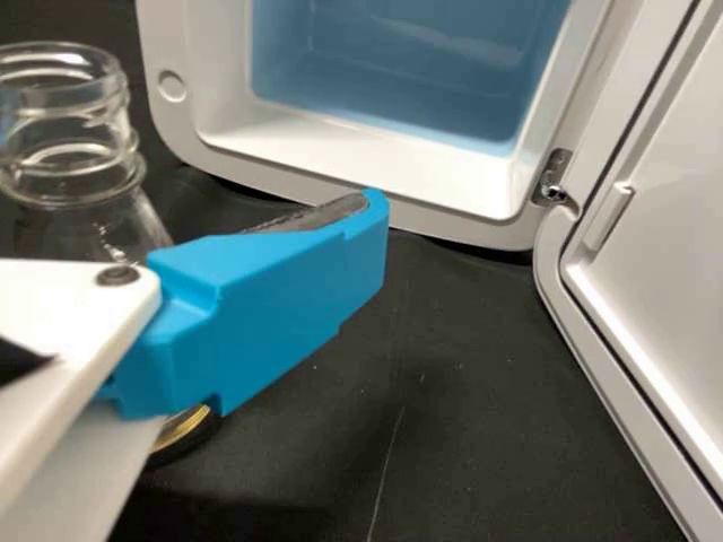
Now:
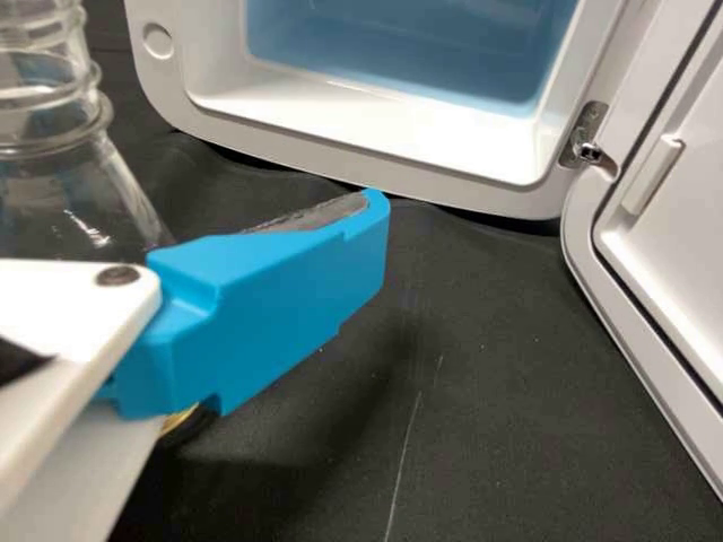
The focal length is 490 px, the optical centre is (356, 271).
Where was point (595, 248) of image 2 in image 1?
[562, 279]
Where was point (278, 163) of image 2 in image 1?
[280, 195]
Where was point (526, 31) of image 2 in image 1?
[509, 74]
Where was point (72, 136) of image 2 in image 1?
[113, 191]
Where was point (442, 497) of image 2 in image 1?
[418, 499]
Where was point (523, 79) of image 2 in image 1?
[503, 120]
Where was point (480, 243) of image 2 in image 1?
[462, 271]
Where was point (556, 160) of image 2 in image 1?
[529, 198]
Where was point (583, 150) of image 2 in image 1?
[550, 192]
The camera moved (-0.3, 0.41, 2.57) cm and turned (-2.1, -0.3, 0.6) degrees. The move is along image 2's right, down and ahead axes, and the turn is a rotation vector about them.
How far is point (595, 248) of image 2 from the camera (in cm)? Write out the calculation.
Match in image 1: (562, 279)
Lens distortion: small
Corrected for the turn = (562, 279) rotated by (2.1, 0.3, -0.6) degrees = (565, 259)
Disparity in x = 565 - 595 = -30 px
Pixels from centre = 565 - 356 = 209 px
Depth = (focal length * move right - pixels from centre * move ahead) / disparity = (490 * (-0.3) - 209 * 2.57) / (-30) = (-147 - 537.13) / (-30) = -684.13 / (-30) = 22.8 cm
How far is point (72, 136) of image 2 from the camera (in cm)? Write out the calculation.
Match in image 1: (113, 191)
Lens distortion: small
Corrected for the turn = (113, 191) rotated by (2.1, 0.3, -0.6) degrees = (114, 175)
Disparity in x = 114 - 72 = 42 px
Pixels from centre = 114 - 356 = -242 px
Depth = (focal length * move right - pixels from centre * move ahead) / disparity = (490 * (-0.3) - (-242) * 2.57) / 42 = (-147 - (-621.94)) / 42 = 474.94 / 42 = 11.3 cm
